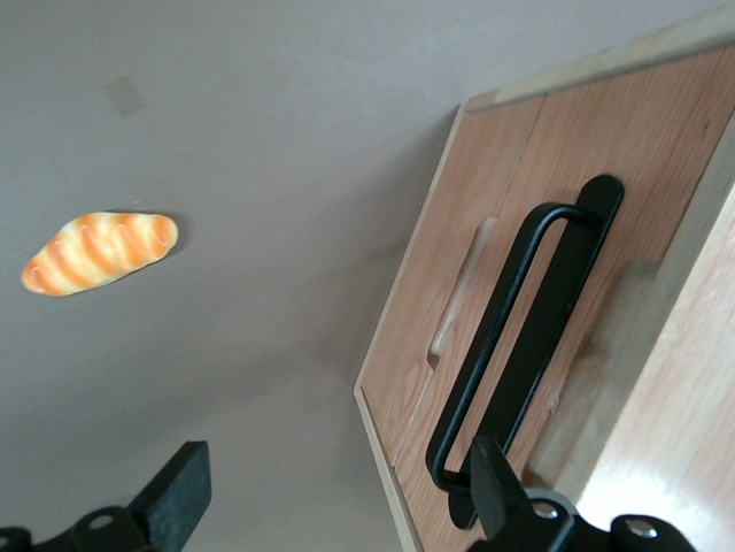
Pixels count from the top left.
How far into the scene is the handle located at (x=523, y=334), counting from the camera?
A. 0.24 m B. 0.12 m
A.
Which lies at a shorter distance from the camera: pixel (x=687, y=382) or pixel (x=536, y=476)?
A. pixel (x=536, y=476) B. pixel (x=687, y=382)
B.
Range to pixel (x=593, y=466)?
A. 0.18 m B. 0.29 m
A.
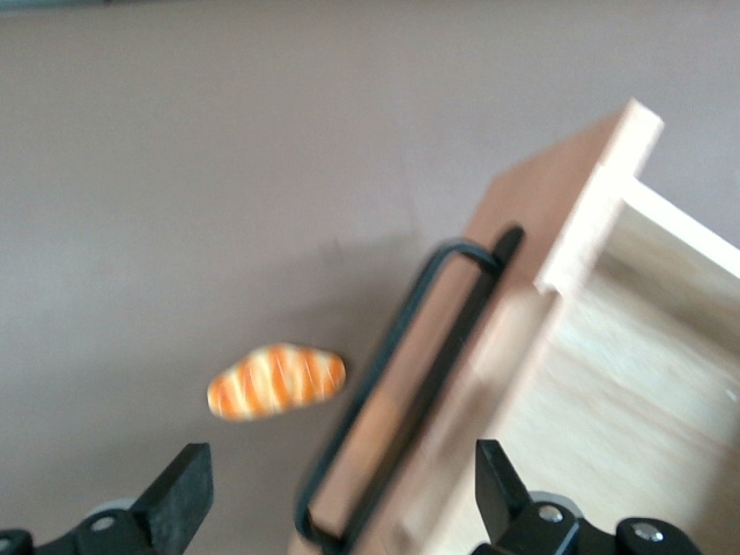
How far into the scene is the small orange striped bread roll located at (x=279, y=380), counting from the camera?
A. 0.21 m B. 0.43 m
B.
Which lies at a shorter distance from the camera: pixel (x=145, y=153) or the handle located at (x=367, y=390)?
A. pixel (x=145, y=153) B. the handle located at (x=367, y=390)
B.
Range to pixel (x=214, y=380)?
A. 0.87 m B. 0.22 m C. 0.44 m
C.
